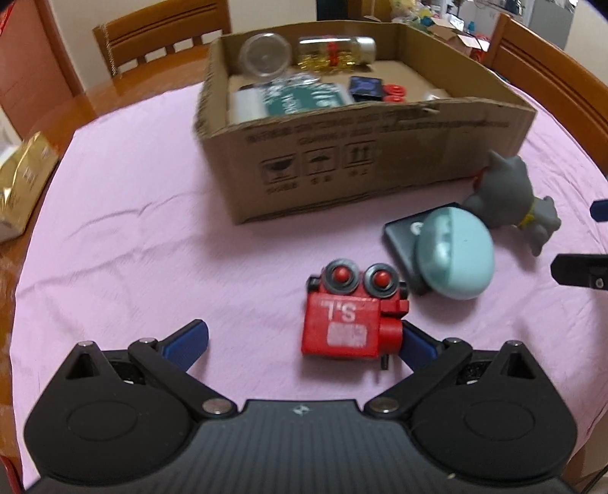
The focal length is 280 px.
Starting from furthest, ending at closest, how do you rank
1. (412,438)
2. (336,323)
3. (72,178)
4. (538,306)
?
(72,178) > (538,306) > (336,323) > (412,438)

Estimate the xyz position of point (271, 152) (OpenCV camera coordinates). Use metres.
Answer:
(-0.015, -0.055, 0.145)

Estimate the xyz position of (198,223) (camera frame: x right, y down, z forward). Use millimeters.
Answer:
(-73, -23, 195)

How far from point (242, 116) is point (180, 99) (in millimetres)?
208

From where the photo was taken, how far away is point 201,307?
0.534 ft

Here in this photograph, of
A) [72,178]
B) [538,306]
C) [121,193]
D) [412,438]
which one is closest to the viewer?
[412,438]

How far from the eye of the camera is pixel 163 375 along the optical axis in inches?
2.77

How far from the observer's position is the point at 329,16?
274.9cm

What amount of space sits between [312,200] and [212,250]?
0.244 ft

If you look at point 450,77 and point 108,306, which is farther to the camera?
point 450,77

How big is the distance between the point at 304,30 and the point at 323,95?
0.627 feet

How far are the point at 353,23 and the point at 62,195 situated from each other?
0.410 meters

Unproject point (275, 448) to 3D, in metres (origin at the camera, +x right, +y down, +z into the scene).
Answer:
(-0.005, 0.038, 0.047)

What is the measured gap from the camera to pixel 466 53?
2.042 metres

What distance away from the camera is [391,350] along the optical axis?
4.87 inches

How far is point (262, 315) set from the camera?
0.159 metres

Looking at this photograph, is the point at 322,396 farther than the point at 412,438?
Yes

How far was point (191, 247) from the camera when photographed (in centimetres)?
18.5

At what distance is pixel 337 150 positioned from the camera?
0.154 metres

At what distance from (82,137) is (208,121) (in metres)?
0.318

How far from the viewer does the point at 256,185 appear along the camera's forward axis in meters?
0.164

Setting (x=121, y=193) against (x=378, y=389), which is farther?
(x=121, y=193)

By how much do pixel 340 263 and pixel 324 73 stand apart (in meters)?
0.270
